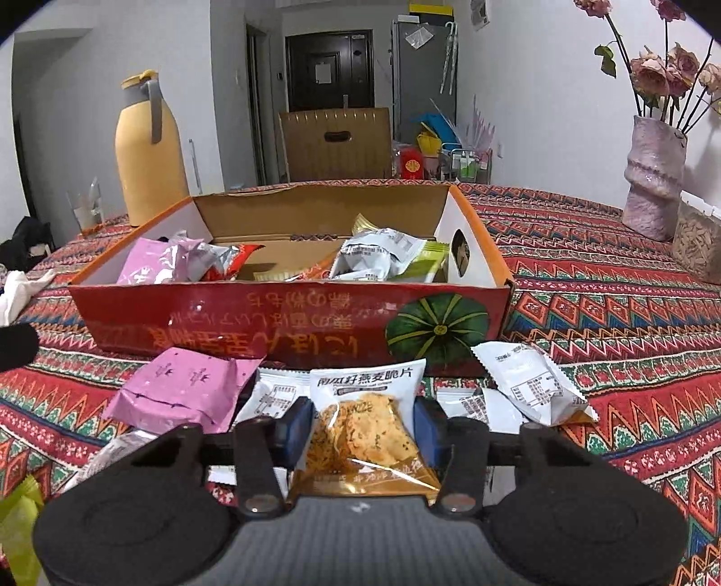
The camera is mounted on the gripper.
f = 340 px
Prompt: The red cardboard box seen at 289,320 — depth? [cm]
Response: 19.1

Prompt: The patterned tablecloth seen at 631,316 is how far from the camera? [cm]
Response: 25.9

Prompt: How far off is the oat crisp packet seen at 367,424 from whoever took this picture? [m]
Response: 0.128

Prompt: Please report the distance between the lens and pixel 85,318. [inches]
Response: 8.4

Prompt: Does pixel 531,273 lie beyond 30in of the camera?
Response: Nope.

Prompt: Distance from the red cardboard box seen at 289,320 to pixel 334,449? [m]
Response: 0.090

